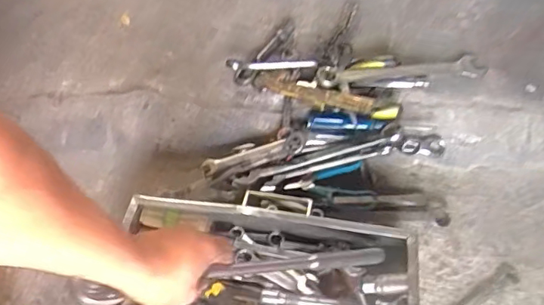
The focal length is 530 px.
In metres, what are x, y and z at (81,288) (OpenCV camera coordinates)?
(-0.176, 0.126, 0.491)

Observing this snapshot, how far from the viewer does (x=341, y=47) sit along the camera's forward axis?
0.899m

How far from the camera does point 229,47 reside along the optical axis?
950 millimetres

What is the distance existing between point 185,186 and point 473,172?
473mm

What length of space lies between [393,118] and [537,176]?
0.854 ft

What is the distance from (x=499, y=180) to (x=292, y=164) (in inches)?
13.55

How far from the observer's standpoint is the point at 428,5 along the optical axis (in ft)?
3.290

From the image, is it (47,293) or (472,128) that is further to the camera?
(472,128)

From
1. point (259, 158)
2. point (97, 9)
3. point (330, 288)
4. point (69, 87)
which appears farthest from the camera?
point (97, 9)

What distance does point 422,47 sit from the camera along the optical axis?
0.949m

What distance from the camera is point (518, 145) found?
0.880 metres

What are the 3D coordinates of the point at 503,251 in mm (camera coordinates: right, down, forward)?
(350, 150, 801)

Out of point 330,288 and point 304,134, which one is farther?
point 304,134

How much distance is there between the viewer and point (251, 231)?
789mm

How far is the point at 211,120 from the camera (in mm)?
884

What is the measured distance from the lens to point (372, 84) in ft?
2.887

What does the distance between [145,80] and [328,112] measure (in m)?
0.322

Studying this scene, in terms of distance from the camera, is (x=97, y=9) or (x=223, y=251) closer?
(x=223, y=251)

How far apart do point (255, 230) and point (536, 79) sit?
1.794 ft

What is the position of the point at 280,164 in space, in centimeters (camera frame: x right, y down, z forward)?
(1.4, 1.9, 82.7)

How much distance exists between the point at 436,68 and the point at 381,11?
0.592 feet

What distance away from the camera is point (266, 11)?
3.301ft

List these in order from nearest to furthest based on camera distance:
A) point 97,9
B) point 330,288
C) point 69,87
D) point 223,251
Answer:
1. point 223,251
2. point 330,288
3. point 69,87
4. point 97,9
